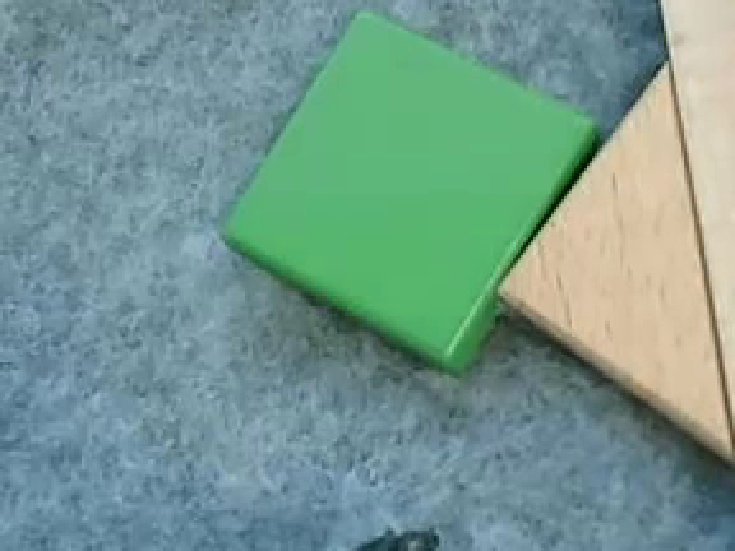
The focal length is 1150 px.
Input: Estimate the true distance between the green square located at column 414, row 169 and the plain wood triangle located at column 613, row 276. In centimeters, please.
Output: approximately 2.9 cm
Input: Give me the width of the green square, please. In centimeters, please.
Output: approximately 3.6 cm
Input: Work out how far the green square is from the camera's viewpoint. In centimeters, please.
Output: approximately 14.5 cm
